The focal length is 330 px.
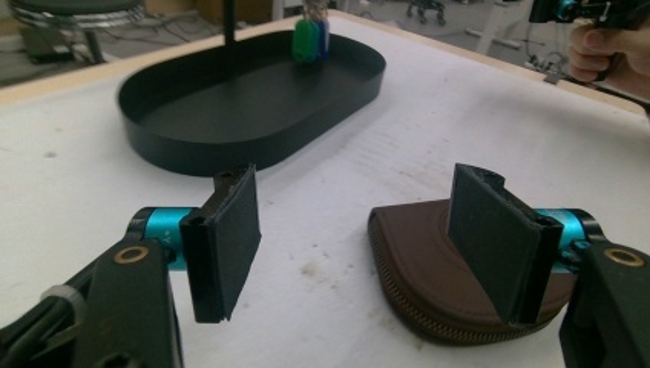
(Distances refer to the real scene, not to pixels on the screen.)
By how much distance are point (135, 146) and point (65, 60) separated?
77.15 inches

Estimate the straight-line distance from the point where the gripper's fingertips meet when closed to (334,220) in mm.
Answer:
115

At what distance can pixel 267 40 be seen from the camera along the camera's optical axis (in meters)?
0.400

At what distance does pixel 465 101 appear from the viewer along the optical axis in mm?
397

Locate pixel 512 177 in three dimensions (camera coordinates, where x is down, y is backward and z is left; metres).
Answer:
(-0.006, -0.292, -0.165)

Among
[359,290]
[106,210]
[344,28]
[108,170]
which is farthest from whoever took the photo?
[344,28]

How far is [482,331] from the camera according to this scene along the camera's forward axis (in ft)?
0.518

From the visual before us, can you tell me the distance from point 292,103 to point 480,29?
137.46 inches

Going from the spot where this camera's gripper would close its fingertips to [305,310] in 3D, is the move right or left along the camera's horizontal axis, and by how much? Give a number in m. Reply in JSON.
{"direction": "left", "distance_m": 0.020}

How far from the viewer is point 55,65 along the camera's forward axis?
164.4 centimetres

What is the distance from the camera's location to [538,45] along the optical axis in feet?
9.771

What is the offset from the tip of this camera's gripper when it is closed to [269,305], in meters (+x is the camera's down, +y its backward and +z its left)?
(0.057, -0.061, 0.039)

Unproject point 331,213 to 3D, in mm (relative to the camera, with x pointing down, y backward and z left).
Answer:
(21, -230, -5)

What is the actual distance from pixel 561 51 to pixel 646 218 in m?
3.414

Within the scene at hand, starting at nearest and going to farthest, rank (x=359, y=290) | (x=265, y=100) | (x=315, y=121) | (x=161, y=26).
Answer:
1. (x=359, y=290)
2. (x=315, y=121)
3. (x=265, y=100)
4. (x=161, y=26)

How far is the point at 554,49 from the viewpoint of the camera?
9.620 ft

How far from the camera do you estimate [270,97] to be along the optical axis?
346 mm

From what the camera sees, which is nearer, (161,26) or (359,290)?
(359,290)

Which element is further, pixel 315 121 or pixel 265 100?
pixel 265 100

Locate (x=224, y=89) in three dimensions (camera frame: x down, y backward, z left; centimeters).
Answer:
(-9.8, -34.6, 10.5)

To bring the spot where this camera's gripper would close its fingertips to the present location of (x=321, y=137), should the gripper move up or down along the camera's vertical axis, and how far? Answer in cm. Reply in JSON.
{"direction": "up", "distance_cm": 5.0}

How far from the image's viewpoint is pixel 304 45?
15.49 inches

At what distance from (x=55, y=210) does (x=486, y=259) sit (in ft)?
0.785

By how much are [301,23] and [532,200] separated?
301 millimetres

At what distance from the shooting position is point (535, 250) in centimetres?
6.7

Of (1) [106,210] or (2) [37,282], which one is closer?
(2) [37,282]

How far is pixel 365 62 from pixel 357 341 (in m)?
0.341
